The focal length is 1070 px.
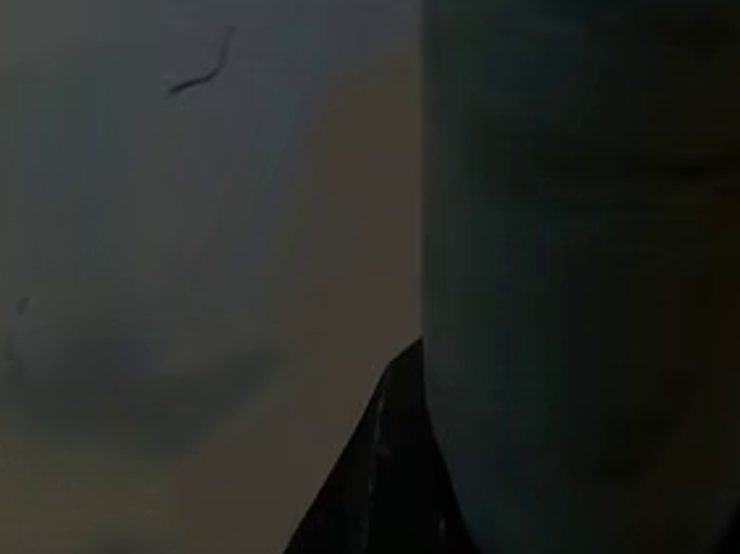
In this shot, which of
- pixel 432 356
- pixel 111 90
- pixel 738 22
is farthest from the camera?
pixel 111 90

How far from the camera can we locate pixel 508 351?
0.209ft

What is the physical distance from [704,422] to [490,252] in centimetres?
1.7

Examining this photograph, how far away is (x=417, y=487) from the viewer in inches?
2.85

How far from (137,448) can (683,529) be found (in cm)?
25.8

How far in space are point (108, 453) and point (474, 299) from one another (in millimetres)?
268

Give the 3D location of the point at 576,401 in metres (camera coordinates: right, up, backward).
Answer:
(0.012, -0.007, -0.063)

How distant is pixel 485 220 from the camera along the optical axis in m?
0.060

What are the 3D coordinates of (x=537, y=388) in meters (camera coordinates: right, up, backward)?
(0.010, -0.007, -0.064)

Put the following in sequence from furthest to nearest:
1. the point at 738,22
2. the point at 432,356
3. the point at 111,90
the point at 111,90 → the point at 432,356 → the point at 738,22

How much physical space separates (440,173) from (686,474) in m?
0.025

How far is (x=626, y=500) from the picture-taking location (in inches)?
2.65

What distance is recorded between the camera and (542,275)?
59mm

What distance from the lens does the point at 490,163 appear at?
0.058 metres

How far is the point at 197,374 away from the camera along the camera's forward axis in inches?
11.21

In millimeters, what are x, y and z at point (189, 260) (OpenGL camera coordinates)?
(-42, 4, -259)

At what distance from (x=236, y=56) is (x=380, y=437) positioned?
15.9 centimetres

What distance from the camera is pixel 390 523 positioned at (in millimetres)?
70

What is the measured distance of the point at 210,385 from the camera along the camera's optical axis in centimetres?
28.6

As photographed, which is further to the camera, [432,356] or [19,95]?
[19,95]

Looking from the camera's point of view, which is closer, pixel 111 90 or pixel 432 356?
pixel 432 356

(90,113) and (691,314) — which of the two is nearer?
(691,314)
